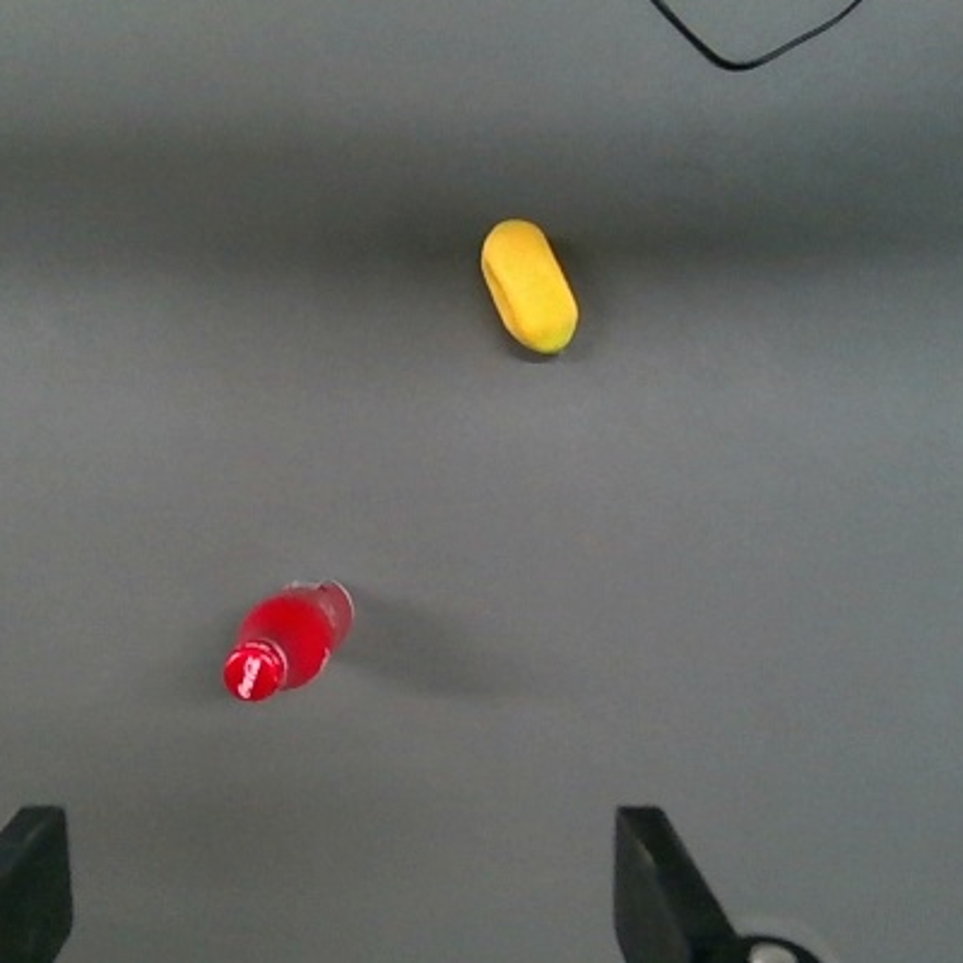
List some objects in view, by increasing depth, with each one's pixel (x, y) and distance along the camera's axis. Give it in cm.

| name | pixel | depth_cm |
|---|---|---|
| red bottle | [287, 639] | 51.4 |
| yellow mango | [523, 275] | 58.0 |

